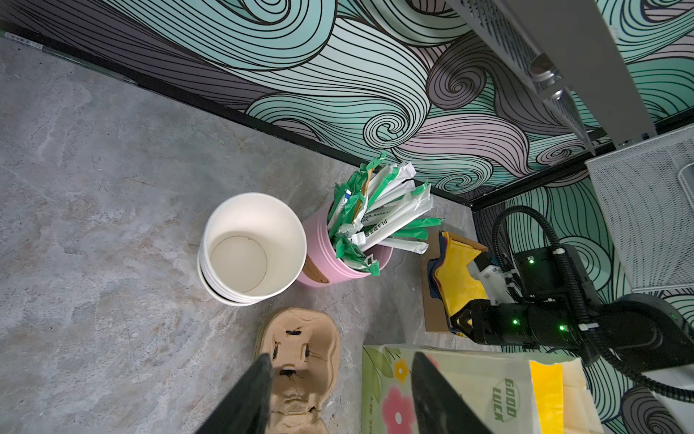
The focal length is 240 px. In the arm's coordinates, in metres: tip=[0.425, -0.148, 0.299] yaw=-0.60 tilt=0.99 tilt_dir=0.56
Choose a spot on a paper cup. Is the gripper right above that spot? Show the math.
Paper cup: at (254, 237)
Spot straight below the gripper: (224, 346)
Error right in the image ≈ -0.001 m
Error up in the image ≈ 0.110 m
Image right, in the arm's axes = (cos(yaw), sin(yaw)) = (cos(-0.60), sin(-0.60)) = (0.825, -0.565)
Image up, in the arm's axes = (-sin(yaw), cos(yaw)) = (0.565, 0.825)
Move = error right · image right + error up · image up = -0.001 · (0.825, -0.565) + 0.110 · (0.565, 0.825) = (0.061, 0.091) m
Target = tip + move = (0.425, -0.148) + (0.061, 0.091) = (0.486, -0.057) m
Distance to move = √(0.061² + 0.091²) = 0.110 m
Lined up (within 0.02 m)? 0.110 ≥ 0.02, so no
